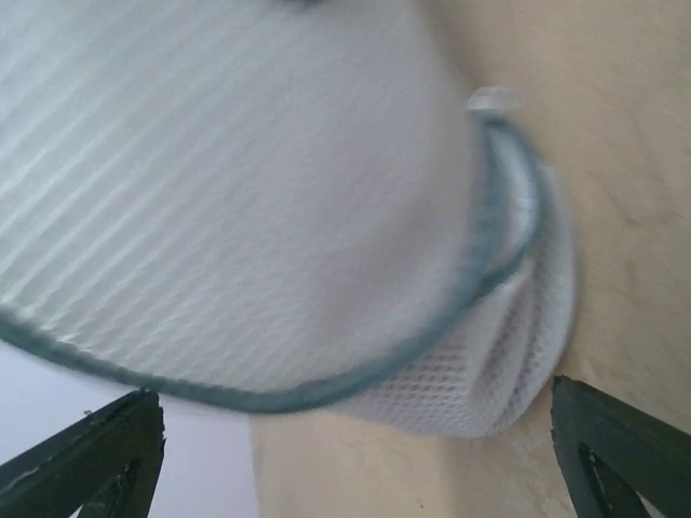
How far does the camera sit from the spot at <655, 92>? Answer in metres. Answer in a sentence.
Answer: The depth of the spot at <655, 92> is 0.159 metres.
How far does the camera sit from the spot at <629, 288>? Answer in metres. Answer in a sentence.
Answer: The depth of the spot at <629, 288> is 0.168 metres.
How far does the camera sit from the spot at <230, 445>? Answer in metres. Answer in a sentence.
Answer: The depth of the spot at <230, 445> is 0.625 metres.
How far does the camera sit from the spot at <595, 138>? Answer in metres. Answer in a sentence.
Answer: The depth of the spot at <595, 138> is 0.179 metres.
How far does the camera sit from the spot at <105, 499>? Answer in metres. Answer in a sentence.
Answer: The depth of the spot at <105, 499> is 0.081 metres.
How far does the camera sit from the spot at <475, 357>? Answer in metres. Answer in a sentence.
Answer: The depth of the spot at <475, 357> is 0.164 metres.
